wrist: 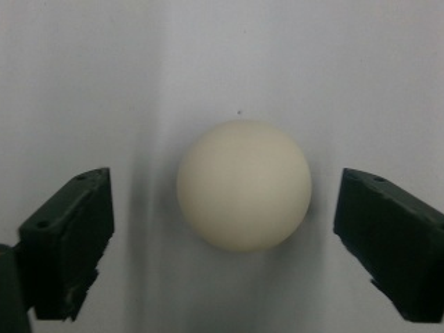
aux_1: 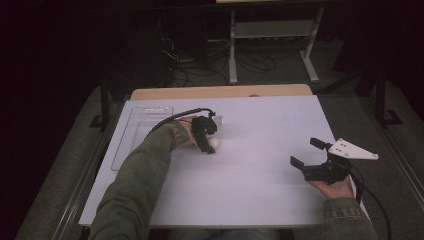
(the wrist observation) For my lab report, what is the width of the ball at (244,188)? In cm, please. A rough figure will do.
Approximately 4 cm.

